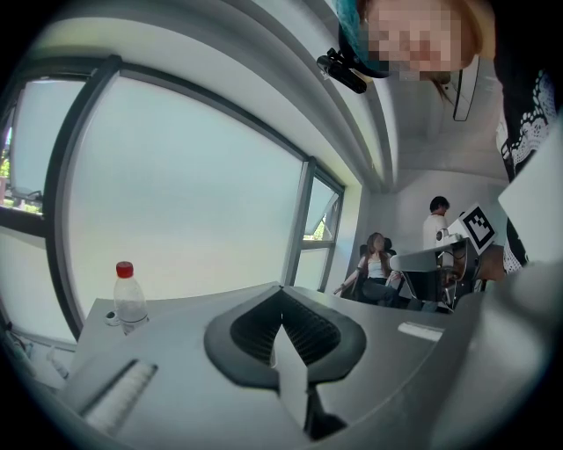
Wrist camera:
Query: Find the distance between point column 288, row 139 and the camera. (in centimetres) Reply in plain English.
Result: Relative to the camera, point column 288, row 139 sits at a depth of 100.5 centimetres.
